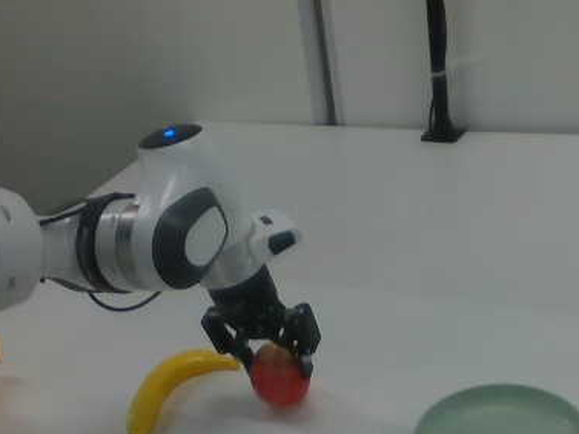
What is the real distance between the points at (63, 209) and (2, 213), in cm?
25.5
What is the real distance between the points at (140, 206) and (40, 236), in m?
0.181
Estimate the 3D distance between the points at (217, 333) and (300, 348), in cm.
10.7
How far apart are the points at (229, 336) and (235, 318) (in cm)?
10.1
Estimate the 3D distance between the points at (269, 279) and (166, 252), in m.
0.198
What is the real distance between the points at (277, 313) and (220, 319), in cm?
8.5
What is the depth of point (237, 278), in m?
1.029
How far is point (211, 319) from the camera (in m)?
1.134
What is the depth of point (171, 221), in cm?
90.4
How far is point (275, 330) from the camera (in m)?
1.104
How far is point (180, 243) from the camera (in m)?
0.905
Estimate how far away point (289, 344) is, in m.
1.109
